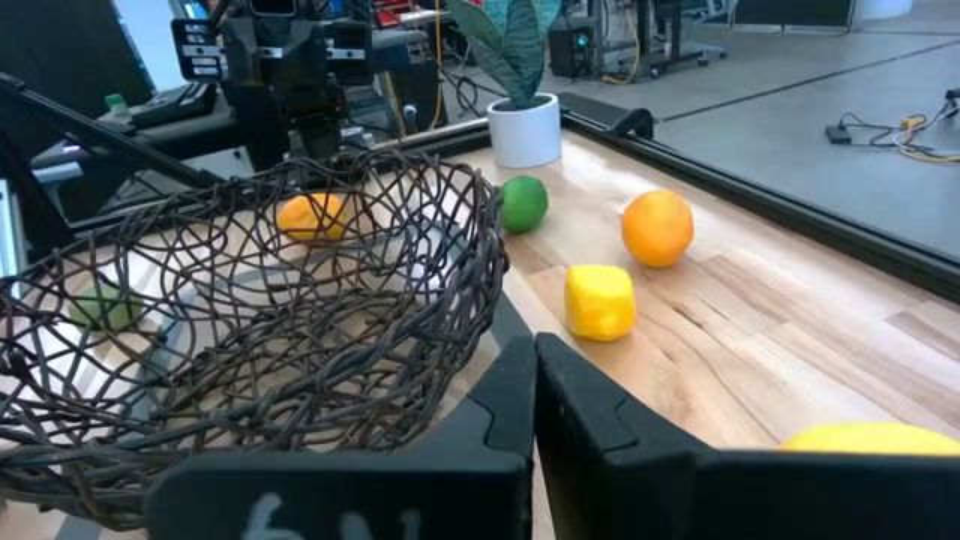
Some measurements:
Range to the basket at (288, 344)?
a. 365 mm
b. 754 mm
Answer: a
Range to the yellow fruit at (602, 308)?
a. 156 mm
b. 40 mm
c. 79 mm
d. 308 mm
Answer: d
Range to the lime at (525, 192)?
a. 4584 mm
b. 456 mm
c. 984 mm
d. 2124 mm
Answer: b
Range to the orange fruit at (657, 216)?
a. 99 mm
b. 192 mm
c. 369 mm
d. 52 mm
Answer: c
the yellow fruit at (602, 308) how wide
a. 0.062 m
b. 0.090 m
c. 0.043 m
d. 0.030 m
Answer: c
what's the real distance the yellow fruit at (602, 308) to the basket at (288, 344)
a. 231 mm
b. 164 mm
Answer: a
